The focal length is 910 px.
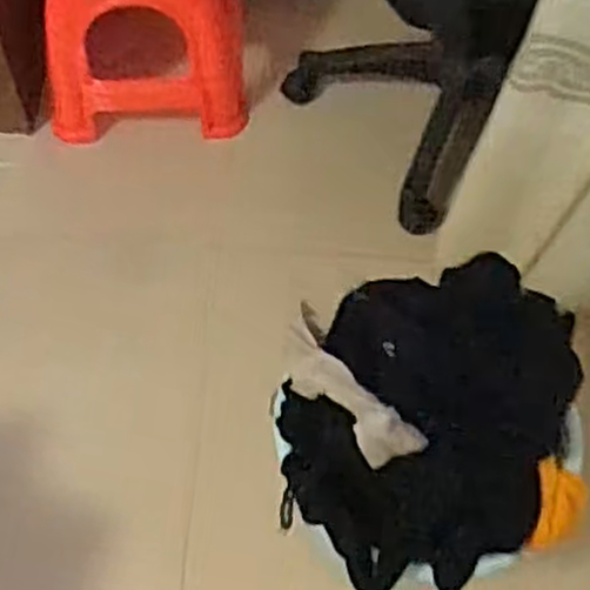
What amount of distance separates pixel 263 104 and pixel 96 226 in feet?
1.146

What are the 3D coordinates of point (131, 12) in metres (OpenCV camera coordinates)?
(-0.235, -0.402, 1.310)

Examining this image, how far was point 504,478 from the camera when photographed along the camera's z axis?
0.937 meters

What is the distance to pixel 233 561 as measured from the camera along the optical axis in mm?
1217

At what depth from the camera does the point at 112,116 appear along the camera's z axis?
55.51 inches

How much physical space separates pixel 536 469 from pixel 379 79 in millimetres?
700

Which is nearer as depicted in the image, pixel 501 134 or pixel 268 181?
pixel 501 134

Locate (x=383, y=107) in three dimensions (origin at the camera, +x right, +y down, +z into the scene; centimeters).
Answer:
(13.1, -28.1, 141.3)

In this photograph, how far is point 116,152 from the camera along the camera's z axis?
5.097 ft

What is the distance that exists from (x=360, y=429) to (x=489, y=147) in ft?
1.285

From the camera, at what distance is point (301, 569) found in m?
1.238

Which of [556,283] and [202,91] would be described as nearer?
[556,283]

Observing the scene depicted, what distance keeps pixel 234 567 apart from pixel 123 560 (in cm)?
16.6

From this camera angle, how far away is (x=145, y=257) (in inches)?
59.96

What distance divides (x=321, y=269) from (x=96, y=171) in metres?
0.443

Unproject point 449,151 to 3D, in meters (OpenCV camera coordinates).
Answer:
(0.219, -0.205, 1.347)

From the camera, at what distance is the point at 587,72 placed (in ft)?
3.184

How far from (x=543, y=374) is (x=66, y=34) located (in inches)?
32.83

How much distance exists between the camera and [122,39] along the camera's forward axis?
133.0cm

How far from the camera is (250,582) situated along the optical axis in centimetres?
121.7

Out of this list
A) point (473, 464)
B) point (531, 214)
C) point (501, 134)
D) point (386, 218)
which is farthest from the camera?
point (386, 218)

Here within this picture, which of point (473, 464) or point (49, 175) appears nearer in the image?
point (473, 464)

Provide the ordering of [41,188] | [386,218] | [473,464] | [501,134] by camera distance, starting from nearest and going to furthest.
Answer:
[473,464], [501,134], [386,218], [41,188]
